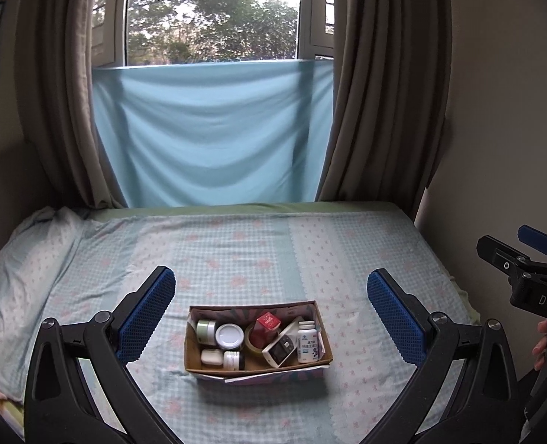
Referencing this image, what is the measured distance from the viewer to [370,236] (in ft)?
2.864

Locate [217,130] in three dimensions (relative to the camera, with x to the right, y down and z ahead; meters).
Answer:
(-0.290, -0.475, 1.088)

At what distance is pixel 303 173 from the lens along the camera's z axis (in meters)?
1.258

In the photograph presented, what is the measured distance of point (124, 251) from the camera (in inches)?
33.48

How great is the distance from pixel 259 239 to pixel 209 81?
2.654ft

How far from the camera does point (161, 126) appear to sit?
40.50 inches

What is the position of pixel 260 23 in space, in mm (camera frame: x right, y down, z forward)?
(-62, -994, 810)

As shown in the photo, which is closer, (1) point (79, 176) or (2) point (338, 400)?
(2) point (338, 400)

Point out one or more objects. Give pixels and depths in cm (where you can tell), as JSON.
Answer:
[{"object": "tape roll", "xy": [252, 343], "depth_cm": 50.6}, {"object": "green jar", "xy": [206, 328], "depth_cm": 50.4}, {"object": "pillow", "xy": [19, 259]}, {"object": "shallow cardboard box", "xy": [324, 343], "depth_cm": 46.5}, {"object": "bed", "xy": [257, 252], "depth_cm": 85.0}, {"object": "white pill bottle", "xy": [306, 341], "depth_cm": 49.3}]

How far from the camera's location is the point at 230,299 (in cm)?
67.8

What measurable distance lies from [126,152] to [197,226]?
668 mm

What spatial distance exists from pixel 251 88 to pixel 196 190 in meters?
0.640

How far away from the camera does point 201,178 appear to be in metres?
1.218

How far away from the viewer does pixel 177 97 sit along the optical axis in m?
0.953

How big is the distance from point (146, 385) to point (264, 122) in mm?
1213

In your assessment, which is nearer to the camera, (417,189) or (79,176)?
(79,176)

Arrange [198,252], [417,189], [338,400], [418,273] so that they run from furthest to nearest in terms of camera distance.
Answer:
[417,189], [198,252], [418,273], [338,400]

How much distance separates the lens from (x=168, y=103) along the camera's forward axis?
3.154 ft
